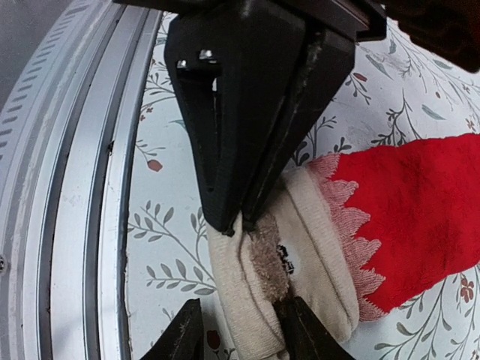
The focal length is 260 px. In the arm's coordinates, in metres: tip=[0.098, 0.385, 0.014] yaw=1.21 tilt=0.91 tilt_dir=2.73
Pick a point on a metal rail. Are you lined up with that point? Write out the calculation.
Metal rail: pixel (68, 188)
Spot straight below the gripper: (244, 309)
Error right in the picture: about -0.093 m
Error up in the picture: about 0.055 m
Picture right, in the arm's axes = (cos(yaw), sin(yaw)) = (cos(1.21), sin(1.21)) = (0.353, 0.936)
Picture up, in the arm's axes = (-sin(yaw), cos(yaw)) = (-0.936, 0.353)
Move = error right * picture right + error up * picture up = -0.093 * (0.353, 0.936) + 0.055 * (-0.936, 0.353) = (-0.084, -0.068) m
Target = tip + move = (0.098, 0.385) + (-0.084, -0.068) = (0.014, 0.317) m
Distance to move = sqrt((-0.084)^2 + (-0.068)^2) = 0.108 m
Lined up (within 0.02 m)? 0.108 >= 0.02, so no
